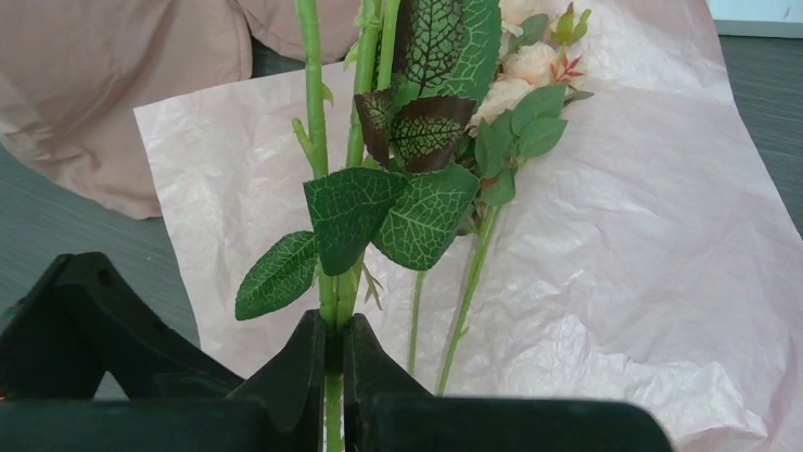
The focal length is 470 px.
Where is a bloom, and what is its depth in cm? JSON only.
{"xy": [525, 65], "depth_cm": 39.8}
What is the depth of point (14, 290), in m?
0.519
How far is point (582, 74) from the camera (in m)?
0.400
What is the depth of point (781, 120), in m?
0.397
